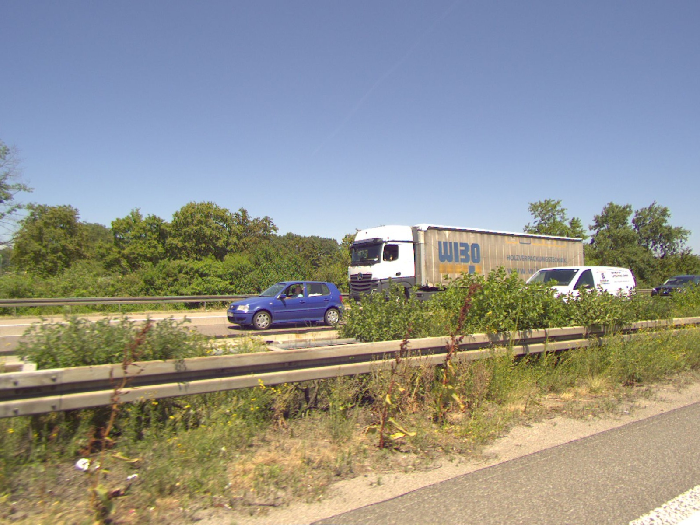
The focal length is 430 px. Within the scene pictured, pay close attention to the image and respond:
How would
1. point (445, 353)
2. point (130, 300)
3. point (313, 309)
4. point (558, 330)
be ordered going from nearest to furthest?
point (445, 353), point (558, 330), point (313, 309), point (130, 300)

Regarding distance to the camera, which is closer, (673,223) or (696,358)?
(696,358)

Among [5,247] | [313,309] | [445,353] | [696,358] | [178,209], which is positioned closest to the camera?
[445,353]

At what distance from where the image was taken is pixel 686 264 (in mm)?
59855

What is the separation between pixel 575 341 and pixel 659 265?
6328 cm

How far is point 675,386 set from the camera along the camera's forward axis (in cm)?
589

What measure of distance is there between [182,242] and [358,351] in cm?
5535

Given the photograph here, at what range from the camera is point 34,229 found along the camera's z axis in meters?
46.2

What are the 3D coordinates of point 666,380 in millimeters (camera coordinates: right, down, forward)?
(4329, 1562, 6157)

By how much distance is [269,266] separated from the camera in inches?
1065

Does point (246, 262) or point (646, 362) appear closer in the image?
point (646, 362)

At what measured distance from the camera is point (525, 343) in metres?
5.76

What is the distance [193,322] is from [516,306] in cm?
1061

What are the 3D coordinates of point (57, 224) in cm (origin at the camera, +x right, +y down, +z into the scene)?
(-3449, -433, 4904)

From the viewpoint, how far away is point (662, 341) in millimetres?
6335

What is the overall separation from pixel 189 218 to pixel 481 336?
56679 millimetres

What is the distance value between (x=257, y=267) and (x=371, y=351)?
74.9 ft

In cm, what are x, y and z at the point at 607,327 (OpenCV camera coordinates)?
(361, 88, 625)

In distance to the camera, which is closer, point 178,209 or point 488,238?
point 488,238

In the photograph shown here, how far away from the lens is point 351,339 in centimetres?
495

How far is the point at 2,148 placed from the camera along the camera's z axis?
30.8 meters

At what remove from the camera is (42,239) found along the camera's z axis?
45.8 metres

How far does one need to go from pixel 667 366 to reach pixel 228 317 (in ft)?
41.5
